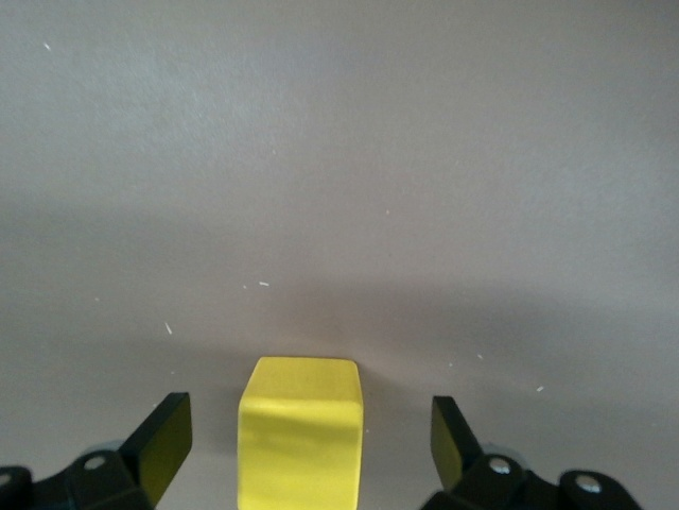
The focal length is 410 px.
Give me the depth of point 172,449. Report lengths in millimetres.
Approximately 134 mm.

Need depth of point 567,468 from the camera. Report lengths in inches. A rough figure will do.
I'd say 9 in.

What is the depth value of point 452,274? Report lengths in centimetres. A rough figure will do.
The camera is 20 cm from point 452,274.

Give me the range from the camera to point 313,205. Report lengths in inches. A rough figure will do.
Somewhere near 8 in.

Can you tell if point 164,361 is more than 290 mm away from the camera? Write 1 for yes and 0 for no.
0

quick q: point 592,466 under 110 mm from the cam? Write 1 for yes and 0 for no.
0

